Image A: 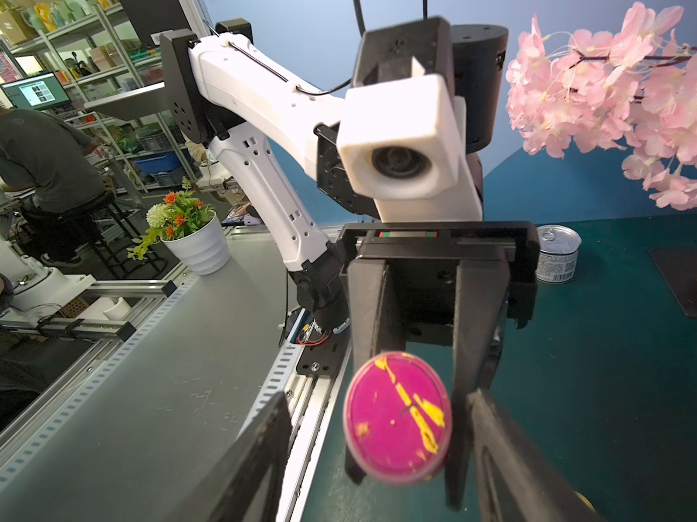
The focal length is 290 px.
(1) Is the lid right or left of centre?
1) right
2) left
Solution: 1
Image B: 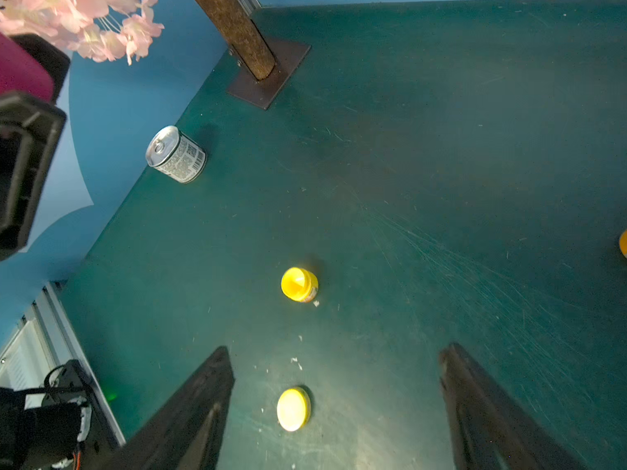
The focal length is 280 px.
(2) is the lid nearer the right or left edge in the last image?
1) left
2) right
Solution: 1
